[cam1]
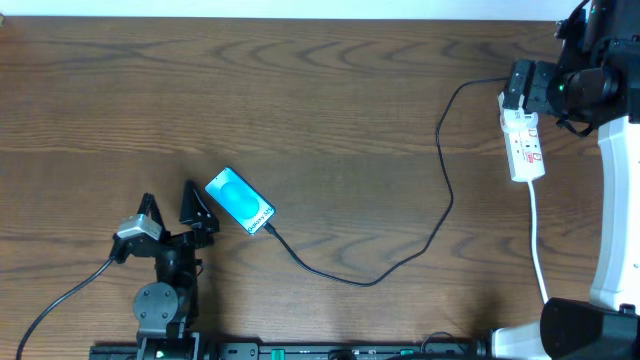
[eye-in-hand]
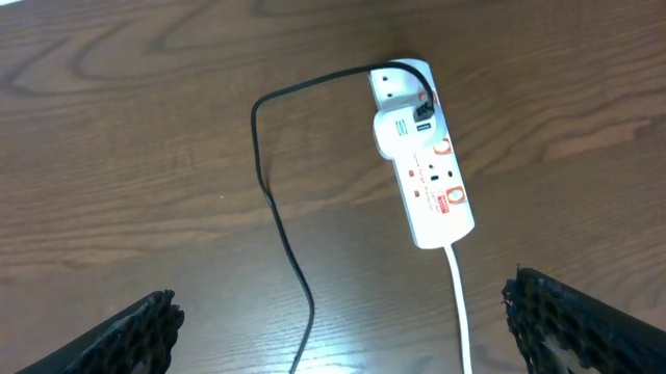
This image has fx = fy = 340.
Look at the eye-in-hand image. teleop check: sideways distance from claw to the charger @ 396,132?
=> Right 0.063 metres
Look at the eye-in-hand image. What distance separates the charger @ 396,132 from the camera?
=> 0.332 metres
